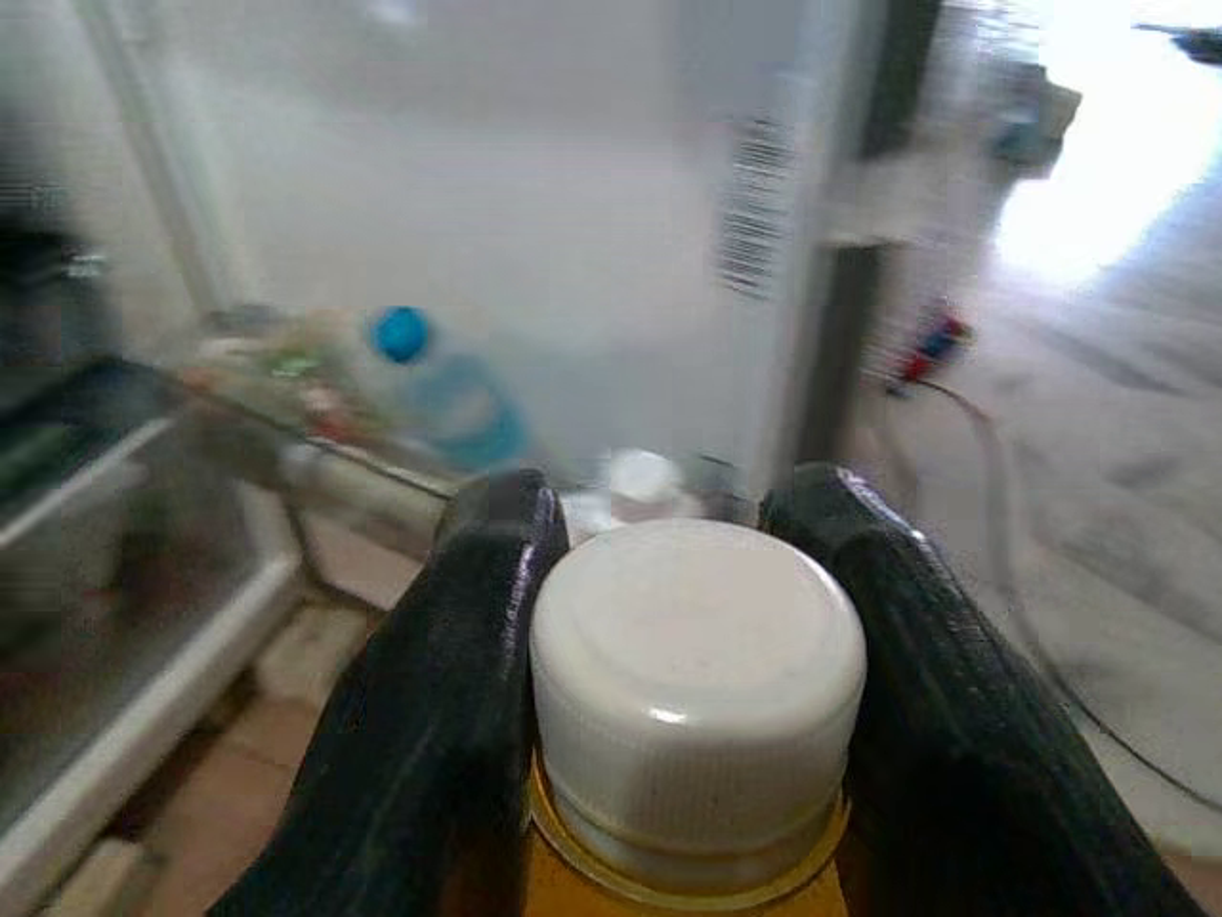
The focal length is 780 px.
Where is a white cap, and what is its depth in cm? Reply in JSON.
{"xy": [697, 650], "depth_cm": 6.1}
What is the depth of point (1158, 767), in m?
0.833
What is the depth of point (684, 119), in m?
0.374
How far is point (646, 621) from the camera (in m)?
0.064
